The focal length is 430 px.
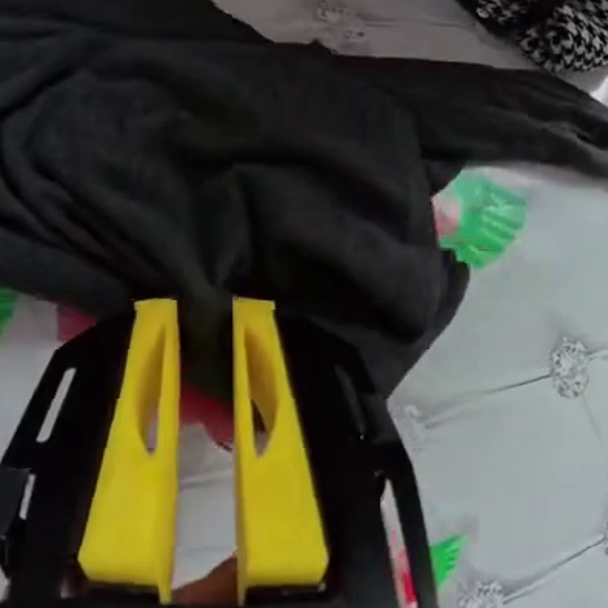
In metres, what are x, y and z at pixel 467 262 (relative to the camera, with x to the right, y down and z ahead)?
(0.080, -0.020, 0.207)

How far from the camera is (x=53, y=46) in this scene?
15.5 cm

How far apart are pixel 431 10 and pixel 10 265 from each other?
0.289 m

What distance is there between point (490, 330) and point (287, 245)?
0.372 feet

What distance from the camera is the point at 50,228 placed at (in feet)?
0.452

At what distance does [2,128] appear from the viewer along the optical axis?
0.464 feet

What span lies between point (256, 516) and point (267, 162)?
135 millimetres

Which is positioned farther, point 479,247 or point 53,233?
point 479,247

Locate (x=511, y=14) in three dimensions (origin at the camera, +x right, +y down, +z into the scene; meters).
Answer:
(0.153, -0.190, 0.246)

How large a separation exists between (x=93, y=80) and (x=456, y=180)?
0.180m

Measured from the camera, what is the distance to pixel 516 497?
19.3cm

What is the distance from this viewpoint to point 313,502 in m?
0.069

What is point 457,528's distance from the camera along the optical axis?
18.2 centimetres

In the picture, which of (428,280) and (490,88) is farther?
(490,88)

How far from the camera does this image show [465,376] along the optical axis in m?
0.195

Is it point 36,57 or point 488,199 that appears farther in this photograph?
point 488,199

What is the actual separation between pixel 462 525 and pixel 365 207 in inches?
5.81

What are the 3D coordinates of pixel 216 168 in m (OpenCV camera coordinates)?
(-0.033, -0.053, 0.161)

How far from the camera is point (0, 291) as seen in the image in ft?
0.486

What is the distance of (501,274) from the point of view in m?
0.211

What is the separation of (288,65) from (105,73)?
83 mm
